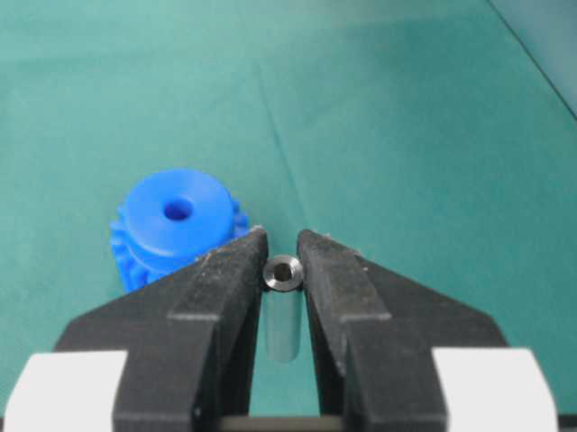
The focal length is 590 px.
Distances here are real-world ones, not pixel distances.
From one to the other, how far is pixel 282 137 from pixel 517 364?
0.302 m

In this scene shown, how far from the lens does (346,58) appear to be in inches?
16.38

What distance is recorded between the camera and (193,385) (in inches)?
2.97

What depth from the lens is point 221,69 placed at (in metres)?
0.397

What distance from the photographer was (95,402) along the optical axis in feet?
0.223

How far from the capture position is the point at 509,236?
331 mm

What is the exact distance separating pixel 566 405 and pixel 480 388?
0.238 m

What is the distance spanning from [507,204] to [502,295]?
0.065m

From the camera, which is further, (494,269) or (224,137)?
(224,137)

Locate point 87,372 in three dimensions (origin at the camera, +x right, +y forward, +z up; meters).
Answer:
(-0.024, 0.073, -0.018)

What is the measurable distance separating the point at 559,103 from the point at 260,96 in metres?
0.207

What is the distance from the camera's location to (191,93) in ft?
1.249

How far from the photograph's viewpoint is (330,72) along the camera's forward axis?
1.330 ft

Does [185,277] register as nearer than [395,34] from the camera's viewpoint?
Yes

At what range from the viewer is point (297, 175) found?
1.132ft

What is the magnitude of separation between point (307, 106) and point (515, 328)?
18.6 centimetres

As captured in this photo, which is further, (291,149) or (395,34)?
(395,34)

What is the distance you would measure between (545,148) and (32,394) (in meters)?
0.373

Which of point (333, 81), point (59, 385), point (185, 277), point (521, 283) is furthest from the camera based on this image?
point (333, 81)

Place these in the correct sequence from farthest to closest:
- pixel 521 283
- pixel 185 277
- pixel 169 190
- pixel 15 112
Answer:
1. pixel 15 112
2. pixel 521 283
3. pixel 169 190
4. pixel 185 277

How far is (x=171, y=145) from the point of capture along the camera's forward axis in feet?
1.152

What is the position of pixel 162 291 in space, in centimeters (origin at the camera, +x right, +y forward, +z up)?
(-2.1, 10.2, -1.2)

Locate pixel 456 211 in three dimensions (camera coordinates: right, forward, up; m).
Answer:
(0.099, 0.339, 0.008)
